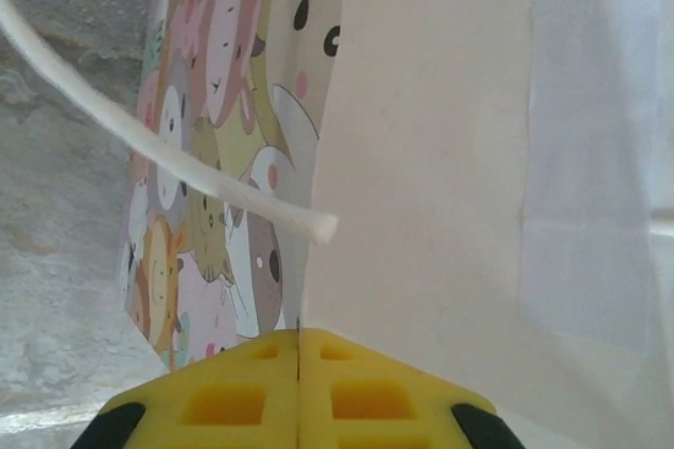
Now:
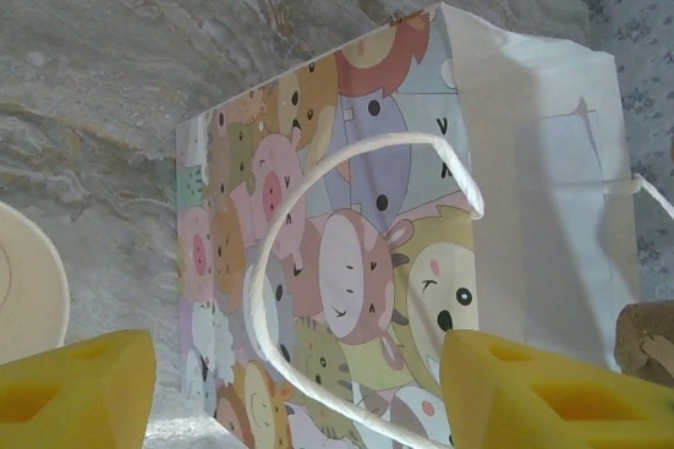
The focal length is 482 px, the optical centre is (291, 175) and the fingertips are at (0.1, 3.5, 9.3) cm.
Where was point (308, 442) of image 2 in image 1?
[191, 299]
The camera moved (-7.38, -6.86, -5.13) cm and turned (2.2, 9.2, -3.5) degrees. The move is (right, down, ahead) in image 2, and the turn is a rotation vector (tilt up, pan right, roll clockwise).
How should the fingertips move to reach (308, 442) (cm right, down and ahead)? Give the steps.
Same point in image 1: (191, 299)
Lens distortion: small
Corrected for the turn = (191, 299) rotated by (-2.2, -9.2, 3.5) degrees = (97, 316)
Parallax in x = 97 − 308 = -211 px
Pixels from centre = 97 − 291 = -194 px
Depth = (focal length × move right − pixels from centre × move ahead) ÷ parallax = (482 × (-7.38) − (-194) × (-5.13)) ÷ (-211) = (-3557.16 − 995.22) ÷ (-211) = -4552.38 ÷ (-211) = 21.6 cm
Right of the camera = (x − centre x) × depth ÷ focal length = (308 − 291) × 21.6 ÷ 482 = 0.8 cm
Down from the camera = (y − centre y) × depth ÷ focal length = (442 − 175) × 21.6 ÷ 482 = 12.0 cm
From the fingertips = (right, down, depth) − fingertips = (0.8, 12.0, 21.6) − (0.1, 3.5, 9.3) = (0.7, 8.5, 12.3) cm
Would the fingertips close on that exact spot? no
